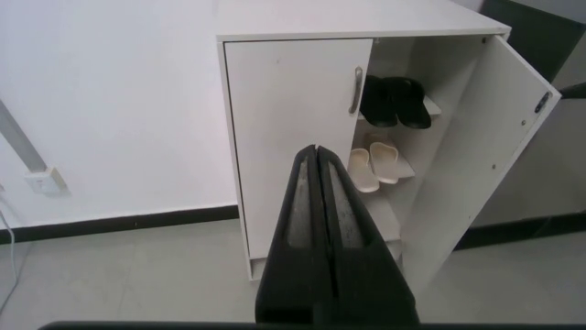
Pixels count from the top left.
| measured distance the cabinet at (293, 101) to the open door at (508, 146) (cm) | 44.6 |
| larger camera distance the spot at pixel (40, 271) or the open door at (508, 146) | spot at pixel (40, 271) |
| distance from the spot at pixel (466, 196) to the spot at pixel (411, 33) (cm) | 43.1 |
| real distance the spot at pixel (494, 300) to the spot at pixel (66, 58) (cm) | 154.6 |
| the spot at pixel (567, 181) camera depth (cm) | 101.8 |
